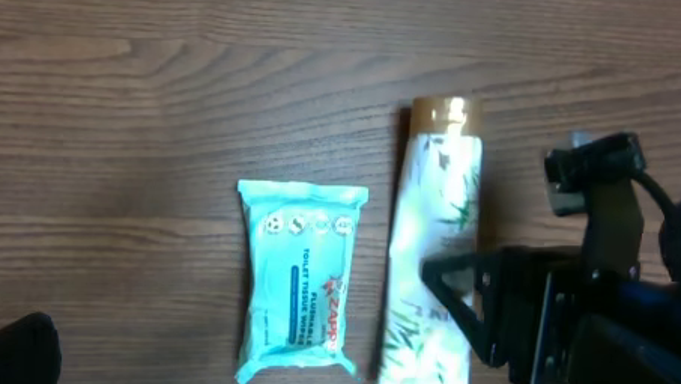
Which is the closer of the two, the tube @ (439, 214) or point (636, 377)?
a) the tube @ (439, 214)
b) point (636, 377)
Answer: b
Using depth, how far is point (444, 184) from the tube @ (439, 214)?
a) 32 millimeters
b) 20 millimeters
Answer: b
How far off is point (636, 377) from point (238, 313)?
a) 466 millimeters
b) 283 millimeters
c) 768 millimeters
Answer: b
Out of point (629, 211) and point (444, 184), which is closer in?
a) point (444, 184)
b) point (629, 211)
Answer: b
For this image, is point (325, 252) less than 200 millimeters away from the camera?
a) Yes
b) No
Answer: b
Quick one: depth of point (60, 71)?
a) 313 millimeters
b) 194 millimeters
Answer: a
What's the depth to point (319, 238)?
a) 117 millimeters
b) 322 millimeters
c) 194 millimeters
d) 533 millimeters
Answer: b
